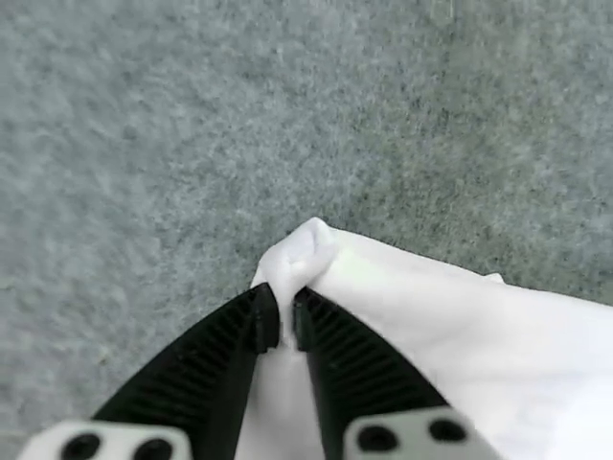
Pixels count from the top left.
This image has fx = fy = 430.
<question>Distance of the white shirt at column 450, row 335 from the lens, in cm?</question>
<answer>13.6cm.</answer>
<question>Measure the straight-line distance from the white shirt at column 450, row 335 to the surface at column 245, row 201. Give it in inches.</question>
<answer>3.0in.</answer>
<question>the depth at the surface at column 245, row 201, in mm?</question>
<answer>125mm.</answer>
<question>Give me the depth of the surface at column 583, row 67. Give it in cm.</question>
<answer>14.2cm.</answer>
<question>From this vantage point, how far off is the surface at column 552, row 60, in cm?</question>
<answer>13.9cm.</answer>
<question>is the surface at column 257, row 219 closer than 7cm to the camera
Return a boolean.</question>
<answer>False</answer>
